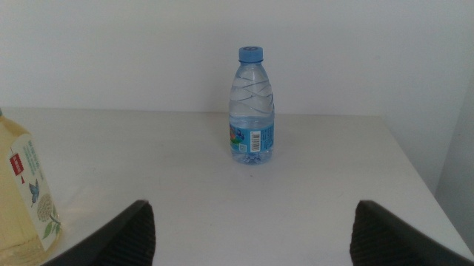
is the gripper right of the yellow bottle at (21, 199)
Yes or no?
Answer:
yes
